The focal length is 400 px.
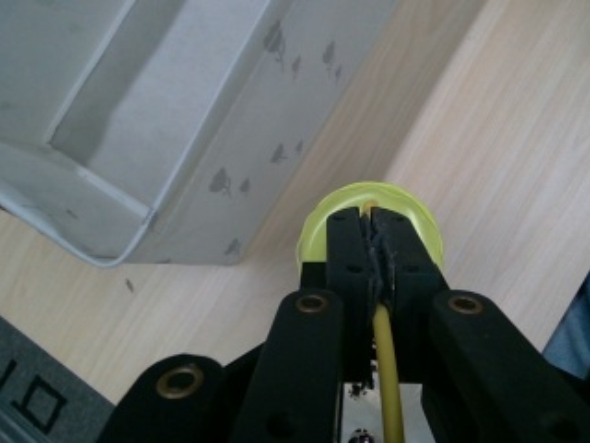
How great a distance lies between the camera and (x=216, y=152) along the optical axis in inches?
10.13

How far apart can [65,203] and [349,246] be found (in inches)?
10.92

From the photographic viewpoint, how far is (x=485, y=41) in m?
0.385

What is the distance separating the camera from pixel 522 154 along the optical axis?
0.367m

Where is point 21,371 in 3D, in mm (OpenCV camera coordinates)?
(-763, 421, 1184)

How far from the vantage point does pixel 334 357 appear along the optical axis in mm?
61

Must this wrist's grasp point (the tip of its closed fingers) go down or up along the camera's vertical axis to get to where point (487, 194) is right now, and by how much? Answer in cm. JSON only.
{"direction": "up", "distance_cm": 3.3}

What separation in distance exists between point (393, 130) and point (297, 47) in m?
0.160

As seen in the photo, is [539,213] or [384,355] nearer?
[384,355]

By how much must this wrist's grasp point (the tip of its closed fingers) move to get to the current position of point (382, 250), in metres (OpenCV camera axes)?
(0.004, 0.000, -0.008)

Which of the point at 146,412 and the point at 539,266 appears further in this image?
the point at 539,266

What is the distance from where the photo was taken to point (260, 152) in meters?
0.312

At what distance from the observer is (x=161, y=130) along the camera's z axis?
44.9 centimetres

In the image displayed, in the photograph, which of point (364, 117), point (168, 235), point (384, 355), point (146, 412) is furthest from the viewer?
point (364, 117)

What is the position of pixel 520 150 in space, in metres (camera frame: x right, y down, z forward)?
(0.218, -0.069, 0.367)

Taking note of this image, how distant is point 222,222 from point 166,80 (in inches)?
8.60

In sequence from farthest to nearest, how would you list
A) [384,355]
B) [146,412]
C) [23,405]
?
[23,405] > [384,355] > [146,412]

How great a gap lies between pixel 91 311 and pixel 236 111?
1.042 ft

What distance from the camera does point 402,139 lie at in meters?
0.394

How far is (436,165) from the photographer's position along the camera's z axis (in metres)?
0.384

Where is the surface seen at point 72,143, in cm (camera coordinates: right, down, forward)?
(-24.8, -8.8, 47.0)

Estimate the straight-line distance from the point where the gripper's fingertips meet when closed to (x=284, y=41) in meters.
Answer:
0.190

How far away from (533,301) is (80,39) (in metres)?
0.538

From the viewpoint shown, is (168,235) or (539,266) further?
(539,266)

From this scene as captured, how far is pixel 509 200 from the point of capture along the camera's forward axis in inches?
14.39

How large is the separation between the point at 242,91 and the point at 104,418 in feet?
3.825

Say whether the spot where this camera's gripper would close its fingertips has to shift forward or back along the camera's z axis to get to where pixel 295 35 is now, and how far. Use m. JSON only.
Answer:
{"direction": "forward", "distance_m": 0.152}
